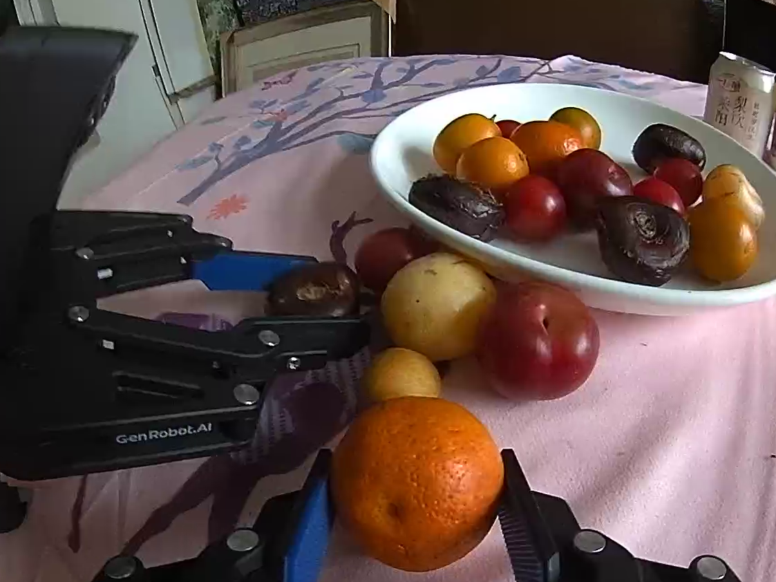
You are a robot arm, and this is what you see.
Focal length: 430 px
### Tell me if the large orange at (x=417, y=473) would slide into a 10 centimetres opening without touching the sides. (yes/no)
yes

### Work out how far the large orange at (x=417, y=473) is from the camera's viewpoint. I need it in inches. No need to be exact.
roughly 4 inches

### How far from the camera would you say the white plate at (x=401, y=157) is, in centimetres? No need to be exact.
roughly 23 centimetres

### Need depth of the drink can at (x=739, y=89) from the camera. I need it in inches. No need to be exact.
roughly 8 inches

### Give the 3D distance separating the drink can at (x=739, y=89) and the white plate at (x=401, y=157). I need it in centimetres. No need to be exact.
roughly 28 centimetres

